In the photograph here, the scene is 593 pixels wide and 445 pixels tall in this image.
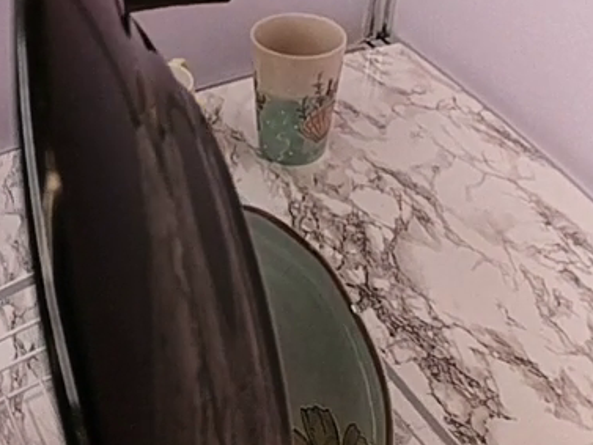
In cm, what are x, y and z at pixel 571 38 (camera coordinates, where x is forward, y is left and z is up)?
(55.1, -32.1, 21.1)

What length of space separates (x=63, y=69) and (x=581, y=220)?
1.980 ft

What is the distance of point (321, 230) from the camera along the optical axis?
0.514m

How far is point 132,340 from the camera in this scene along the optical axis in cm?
5.5

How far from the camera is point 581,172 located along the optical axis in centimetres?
60.4

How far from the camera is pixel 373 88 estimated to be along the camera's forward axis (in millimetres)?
689

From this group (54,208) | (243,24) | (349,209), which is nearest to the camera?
(54,208)

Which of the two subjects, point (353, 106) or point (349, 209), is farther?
point (353, 106)

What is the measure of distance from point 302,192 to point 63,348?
0.507 m

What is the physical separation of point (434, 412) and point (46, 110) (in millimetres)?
402

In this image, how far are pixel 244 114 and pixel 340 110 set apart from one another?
11.6 cm

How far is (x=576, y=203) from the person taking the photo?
1.869ft

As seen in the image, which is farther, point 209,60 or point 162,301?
point 209,60

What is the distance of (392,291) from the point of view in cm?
47.1

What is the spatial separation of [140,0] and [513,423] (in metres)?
0.397

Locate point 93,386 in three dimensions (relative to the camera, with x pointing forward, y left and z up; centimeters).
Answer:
(4.5, 1.8, -1.5)

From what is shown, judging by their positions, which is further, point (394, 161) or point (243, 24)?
point (243, 24)

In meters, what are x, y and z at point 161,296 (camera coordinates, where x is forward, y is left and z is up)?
(0.064, 0.016, -0.009)

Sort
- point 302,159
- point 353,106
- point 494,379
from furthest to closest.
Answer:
point 353,106 → point 302,159 → point 494,379

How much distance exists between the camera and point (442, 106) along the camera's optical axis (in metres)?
0.676

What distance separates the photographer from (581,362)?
429mm

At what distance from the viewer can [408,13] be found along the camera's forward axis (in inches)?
30.72

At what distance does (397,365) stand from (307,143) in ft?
0.806
